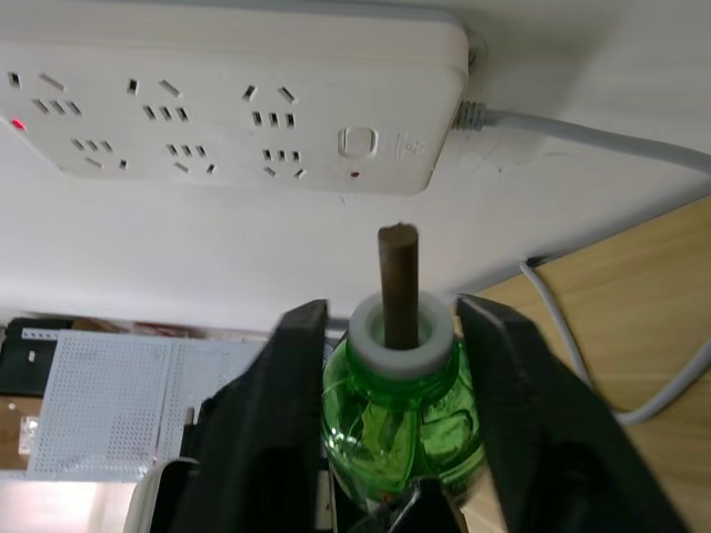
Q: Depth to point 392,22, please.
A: About 14.3 centimeters.
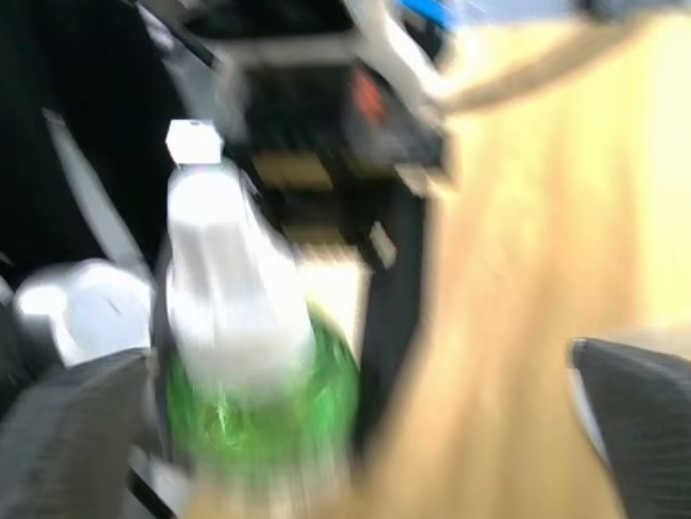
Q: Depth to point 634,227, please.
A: About 31.5 centimeters.
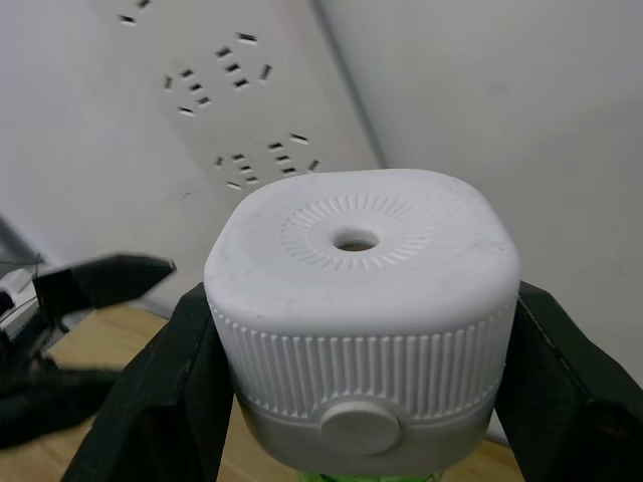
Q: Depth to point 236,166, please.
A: About 19.4 centimeters.
